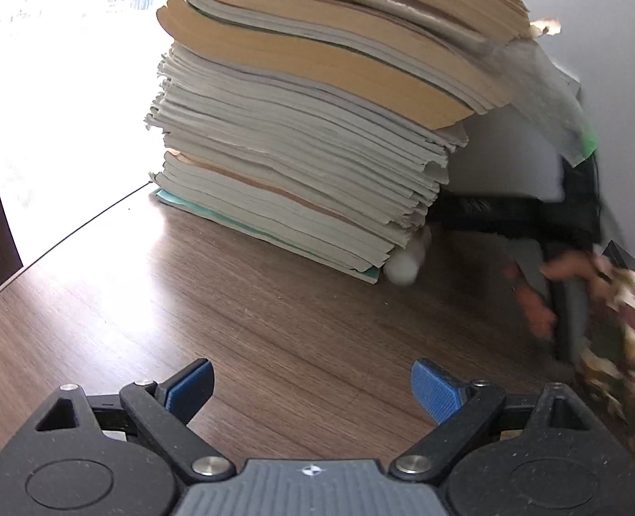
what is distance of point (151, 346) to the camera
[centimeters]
roughly 18.8 centimeters
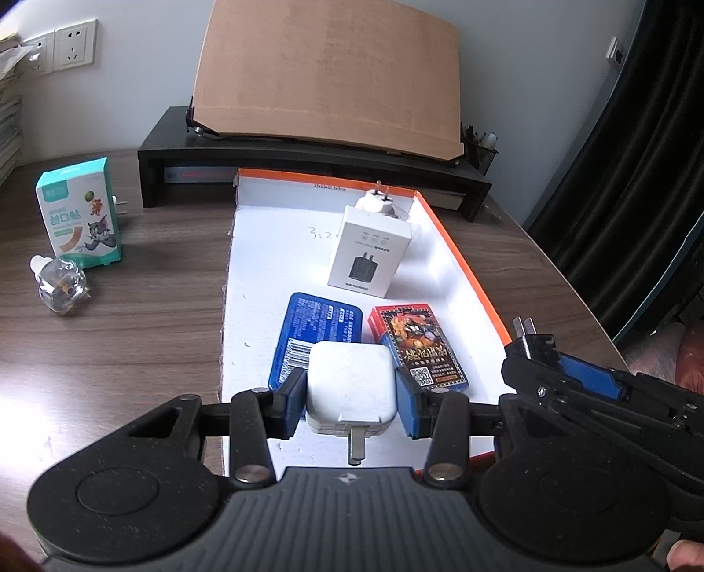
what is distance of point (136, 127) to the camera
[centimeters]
roughly 42.1 centimeters
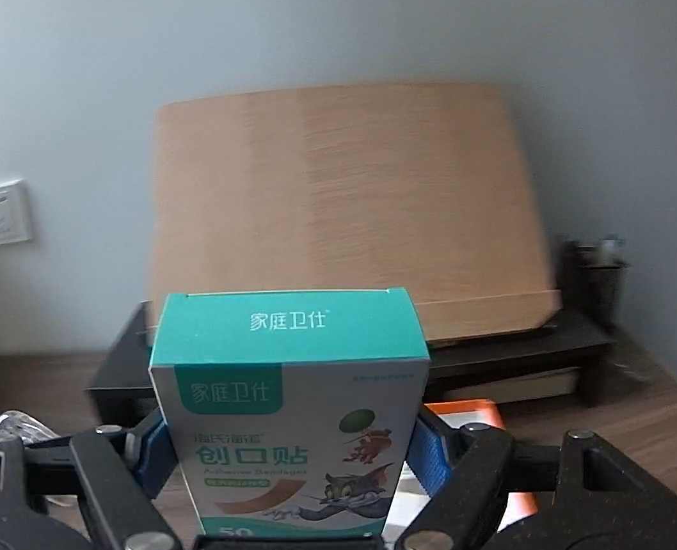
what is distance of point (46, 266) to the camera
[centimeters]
roughly 55.9 centimeters
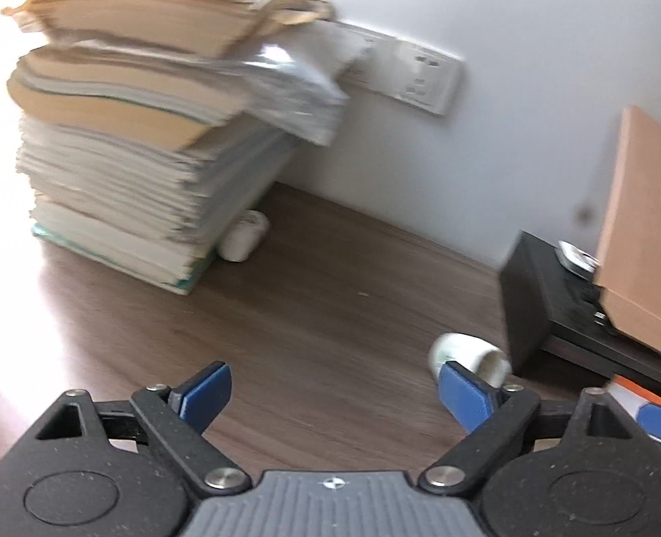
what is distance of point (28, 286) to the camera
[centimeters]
roughly 26.4 centimeters
